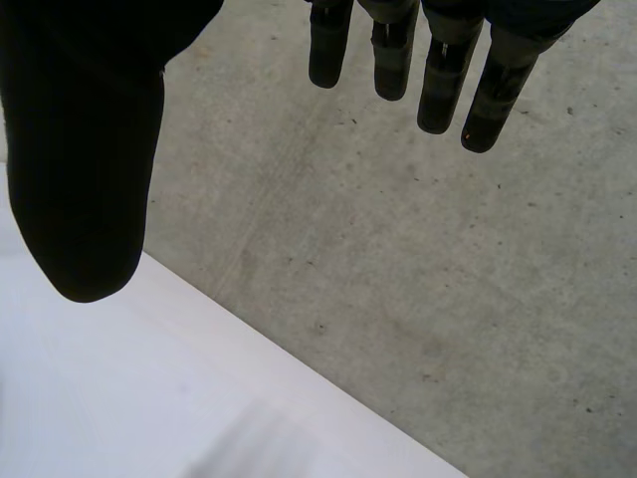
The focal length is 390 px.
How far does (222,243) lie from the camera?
0.76 m

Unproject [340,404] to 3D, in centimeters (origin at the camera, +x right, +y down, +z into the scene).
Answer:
(4.4, 28.8, 66.7)

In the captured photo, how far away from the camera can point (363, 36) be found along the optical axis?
0.67m

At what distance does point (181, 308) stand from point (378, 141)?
44.8 centimetres

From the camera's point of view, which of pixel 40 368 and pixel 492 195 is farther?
pixel 492 195

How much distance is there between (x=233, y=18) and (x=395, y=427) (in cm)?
80.3

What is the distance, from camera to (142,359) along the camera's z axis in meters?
0.52

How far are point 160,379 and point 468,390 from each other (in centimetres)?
49.2

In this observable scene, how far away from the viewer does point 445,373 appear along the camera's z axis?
0.67m

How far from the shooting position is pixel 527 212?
0.62m

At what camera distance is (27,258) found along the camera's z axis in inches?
22.70

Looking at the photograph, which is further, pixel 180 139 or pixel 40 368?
pixel 180 139

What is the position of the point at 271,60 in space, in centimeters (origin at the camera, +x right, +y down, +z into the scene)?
(-8.0, -32.2, 71.7)

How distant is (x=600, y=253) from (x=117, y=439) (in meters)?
0.70

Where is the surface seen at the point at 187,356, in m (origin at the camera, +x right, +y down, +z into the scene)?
(-0.186, 0.175, 0.570)

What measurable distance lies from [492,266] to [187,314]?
0.52m

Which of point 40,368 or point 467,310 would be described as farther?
point 467,310

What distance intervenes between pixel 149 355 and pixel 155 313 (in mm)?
110

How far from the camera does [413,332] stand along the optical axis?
0.68 m

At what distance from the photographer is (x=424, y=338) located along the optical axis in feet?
2.22

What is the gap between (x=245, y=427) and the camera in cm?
50.2
